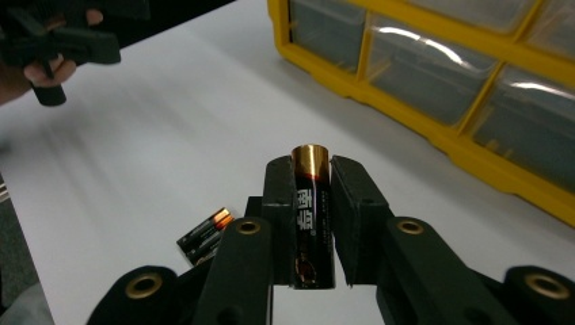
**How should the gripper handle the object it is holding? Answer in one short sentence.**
It should keep a firm but gentle grip on the sides, so the object neither slips nor gets crushed.

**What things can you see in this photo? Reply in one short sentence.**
I can see black batteries with copper-colored ends, a black gripper, a yellow-framed case with clear compartments, a white tabletop, and a hand with a dark device.

**Can you tell how much farther the camera is from point <212, 31> than from point <374, 198> (inches)?**
15.8

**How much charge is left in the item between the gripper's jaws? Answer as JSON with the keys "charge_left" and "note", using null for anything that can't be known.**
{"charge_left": null, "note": "The photo can't show how much charge is left."}

